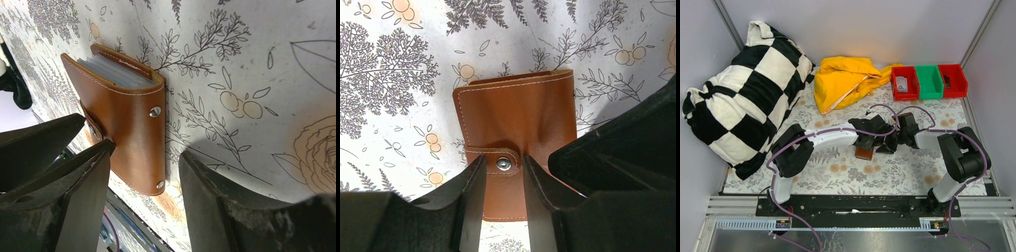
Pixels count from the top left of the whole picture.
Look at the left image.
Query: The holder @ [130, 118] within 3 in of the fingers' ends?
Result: Yes.
